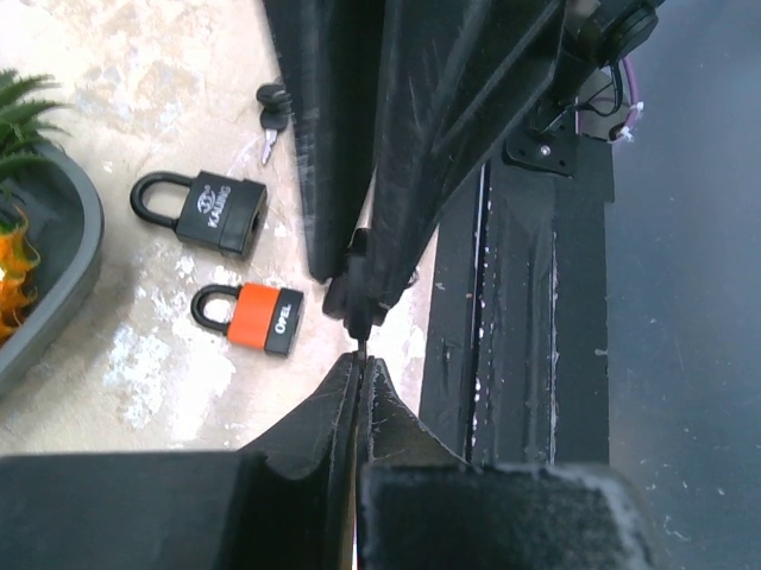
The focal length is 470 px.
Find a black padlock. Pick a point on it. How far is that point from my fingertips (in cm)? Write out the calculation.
Where the fingertips would meet: at (362, 365), depth ≈ 14.8 cm
Black padlock: at (222, 207), depth ≈ 31.7 cm
Ahead = object depth − fingertip depth = 31.7 − 14.8 = 16.9 cm
Right of the fingertips ≈ -10.5 cm
Down from the fingertips ≈ -8.0 cm
Total distance = √(ahead² + right² + down²) = √(16.9² + (-10.5)² + (-8.0)²) = 21.4 cm
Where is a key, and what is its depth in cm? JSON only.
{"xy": [274, 121], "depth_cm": 37.3}
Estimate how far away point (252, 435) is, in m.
0.30
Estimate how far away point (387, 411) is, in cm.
9.6
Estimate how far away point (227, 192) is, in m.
0.32
